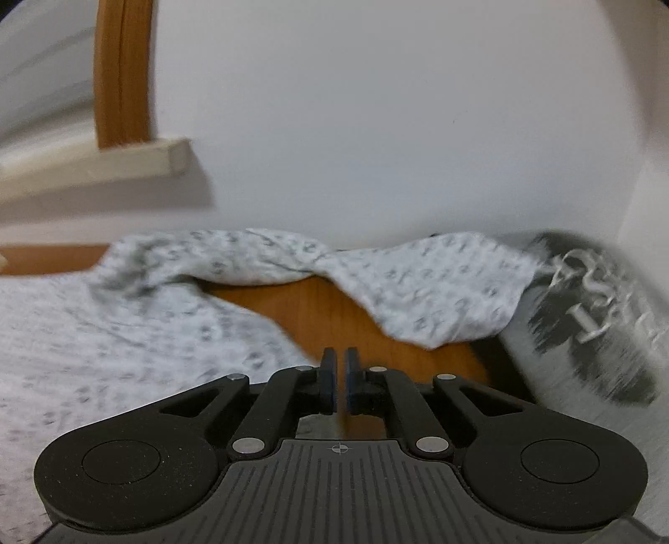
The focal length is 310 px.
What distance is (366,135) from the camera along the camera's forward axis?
10.02 inches

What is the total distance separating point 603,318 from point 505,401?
7.66 inches

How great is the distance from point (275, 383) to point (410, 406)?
39mm

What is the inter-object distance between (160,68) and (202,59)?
42 mm

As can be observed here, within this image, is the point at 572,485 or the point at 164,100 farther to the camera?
the point at 164,100

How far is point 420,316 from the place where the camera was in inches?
9.05

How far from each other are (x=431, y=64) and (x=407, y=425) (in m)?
0.276

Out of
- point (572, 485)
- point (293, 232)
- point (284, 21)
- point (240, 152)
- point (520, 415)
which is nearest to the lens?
point (572, 485)

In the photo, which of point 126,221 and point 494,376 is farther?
point 126,221

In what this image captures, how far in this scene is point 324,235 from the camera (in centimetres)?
30.6

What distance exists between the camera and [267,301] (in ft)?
0.835

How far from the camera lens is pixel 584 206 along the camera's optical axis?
29.5cm

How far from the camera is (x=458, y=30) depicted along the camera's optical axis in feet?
0.650

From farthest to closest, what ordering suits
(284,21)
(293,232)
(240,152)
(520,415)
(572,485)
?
(293,232) → (240,152) → (284,21) → (520,415) → (572,485)

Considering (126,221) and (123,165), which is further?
(126,221)

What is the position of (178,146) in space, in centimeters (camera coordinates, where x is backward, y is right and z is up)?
(-22.9, -14.4, 11.9)

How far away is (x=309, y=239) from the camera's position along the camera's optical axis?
0.976ft

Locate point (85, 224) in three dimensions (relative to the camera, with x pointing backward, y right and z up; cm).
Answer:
(-27.3, -30.1, 6.8)

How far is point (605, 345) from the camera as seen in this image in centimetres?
16.2

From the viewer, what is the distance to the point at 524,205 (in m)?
0.295

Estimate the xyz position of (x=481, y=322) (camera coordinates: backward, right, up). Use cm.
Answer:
(-21.8, 10.3, -3.0)

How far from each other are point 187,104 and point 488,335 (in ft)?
1.040

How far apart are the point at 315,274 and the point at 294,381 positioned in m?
0.184
